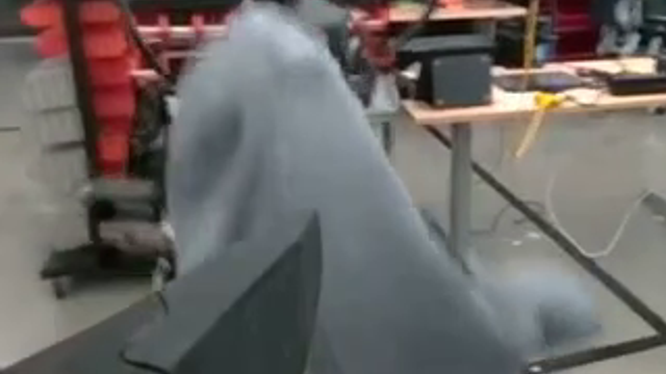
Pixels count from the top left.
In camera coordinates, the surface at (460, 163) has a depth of 9.9 feet.
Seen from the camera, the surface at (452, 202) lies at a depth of 10.2 feet.
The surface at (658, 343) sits 7.9 feet from the camera.
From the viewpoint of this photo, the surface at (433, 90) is 8.5 feet away.
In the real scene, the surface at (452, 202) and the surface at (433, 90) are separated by 2.3 feet, point to point.
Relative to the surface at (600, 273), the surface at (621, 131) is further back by 5.6 feet.
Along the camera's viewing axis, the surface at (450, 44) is 8.4 feet out.
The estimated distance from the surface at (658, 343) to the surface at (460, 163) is 3.7 feet.
